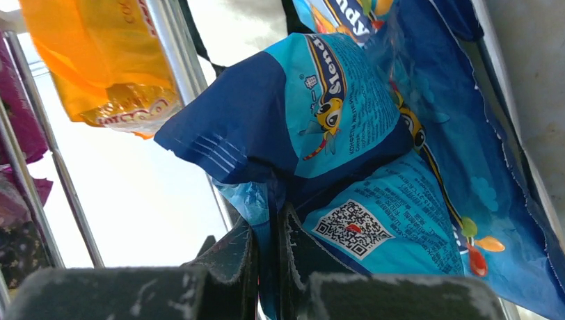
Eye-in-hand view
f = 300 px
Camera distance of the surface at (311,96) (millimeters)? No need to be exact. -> Roughly 127 millimetres.
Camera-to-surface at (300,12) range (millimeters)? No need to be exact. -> 307 millimetres from the camera.
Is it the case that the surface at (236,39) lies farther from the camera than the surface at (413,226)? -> yes
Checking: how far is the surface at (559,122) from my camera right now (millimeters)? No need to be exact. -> 167 millimetres.
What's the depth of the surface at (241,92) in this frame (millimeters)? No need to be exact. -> 108 millimetres.
